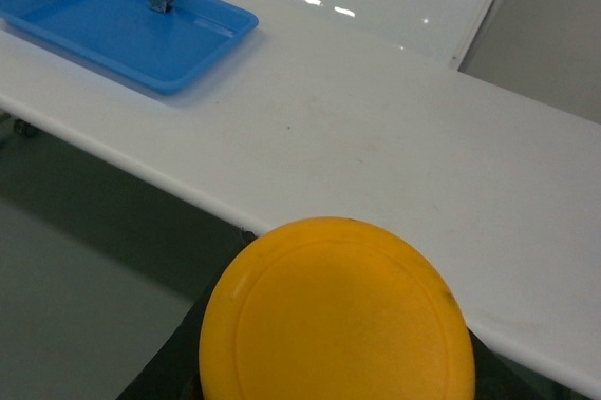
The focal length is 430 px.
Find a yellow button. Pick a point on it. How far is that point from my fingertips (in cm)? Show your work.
Where the fingertips would meet: pixel (306, 250), depth: about 10.1 cm
Yellow button: pixel (337, 317), depth: about 6.3 cm
Forward = object depth - fingertip depth = 6.3 - 10.1 = -3.8 cm
Right of the fingertips: about 0.1 cm
Down from the fingertips: about 0.1 cm
Straight-line distance = sqrt(forward^2 + right^2 + down^2) = sqrt((-3.8)^2 + 0.1^2 + 0.1^2) = 3.8 cm
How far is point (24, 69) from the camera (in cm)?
54.1
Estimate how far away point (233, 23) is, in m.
0.69
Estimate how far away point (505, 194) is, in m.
0.55
